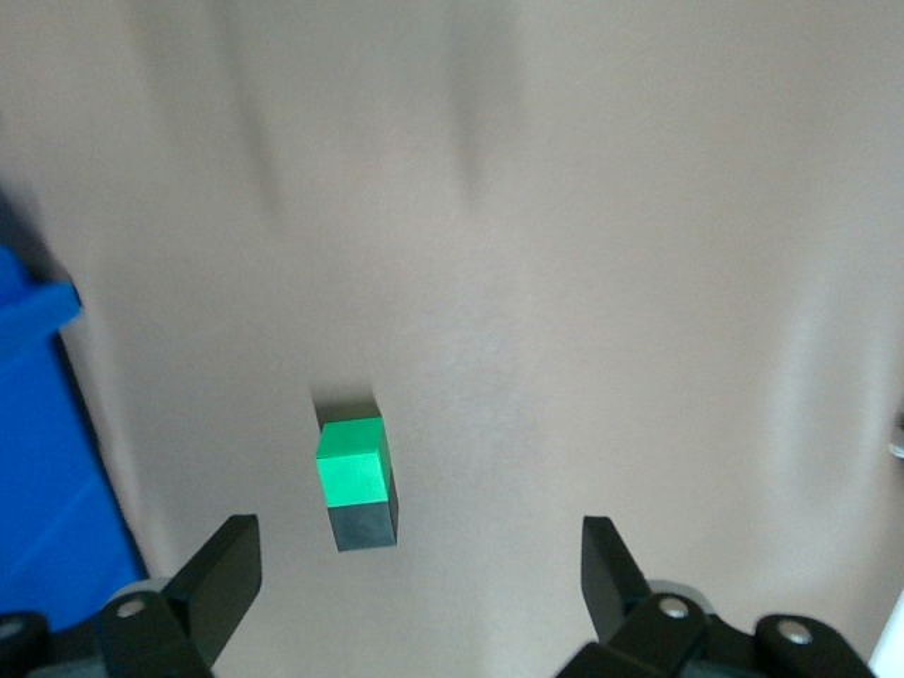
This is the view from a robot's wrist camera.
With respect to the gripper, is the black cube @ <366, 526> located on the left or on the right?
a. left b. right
a

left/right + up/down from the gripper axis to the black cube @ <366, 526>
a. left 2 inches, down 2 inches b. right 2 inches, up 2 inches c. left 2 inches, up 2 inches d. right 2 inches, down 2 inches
a

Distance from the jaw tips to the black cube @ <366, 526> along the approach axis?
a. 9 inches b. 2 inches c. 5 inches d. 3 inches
c

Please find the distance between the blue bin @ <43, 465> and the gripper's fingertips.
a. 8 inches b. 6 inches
a

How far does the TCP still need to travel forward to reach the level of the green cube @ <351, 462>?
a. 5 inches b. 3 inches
a

